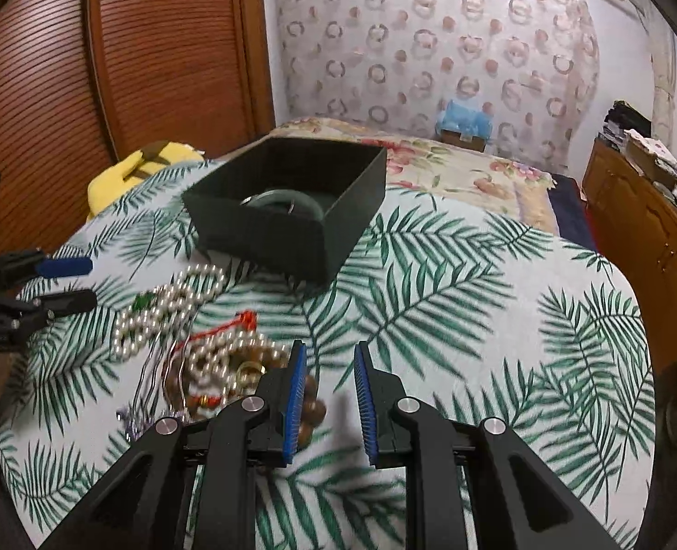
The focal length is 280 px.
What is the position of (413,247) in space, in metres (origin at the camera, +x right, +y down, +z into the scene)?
(0.060, -0.022, 0.221)

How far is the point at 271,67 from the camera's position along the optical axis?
1748 millimetres

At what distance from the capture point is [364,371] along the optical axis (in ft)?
0.329

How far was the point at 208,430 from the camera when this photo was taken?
0.067 m

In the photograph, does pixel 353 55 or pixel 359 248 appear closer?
pixel 359 248

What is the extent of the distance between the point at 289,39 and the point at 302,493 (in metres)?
2.444

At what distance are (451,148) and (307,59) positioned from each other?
139.7 centimetres

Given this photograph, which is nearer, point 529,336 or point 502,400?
point 502,400

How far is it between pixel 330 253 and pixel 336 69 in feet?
6.962

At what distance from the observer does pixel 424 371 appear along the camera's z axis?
0.485 ft

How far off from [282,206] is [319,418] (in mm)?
186

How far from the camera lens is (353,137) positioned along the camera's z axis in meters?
1.208

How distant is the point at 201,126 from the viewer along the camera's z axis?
0.958 metres

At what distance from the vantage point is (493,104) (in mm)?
1439

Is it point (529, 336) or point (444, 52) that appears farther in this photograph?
point (444, 52)

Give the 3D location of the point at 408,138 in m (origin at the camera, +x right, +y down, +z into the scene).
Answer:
(0.329, -0.634, 1.185)

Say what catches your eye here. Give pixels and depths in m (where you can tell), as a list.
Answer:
- slatted wooden wardrobe (100, 84)
- floral bedspread (469, 172): 0.981 m
- brown beads (314, 412): 0.124 m
- green bangle (281, 197)

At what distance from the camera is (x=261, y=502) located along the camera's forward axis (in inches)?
3.90
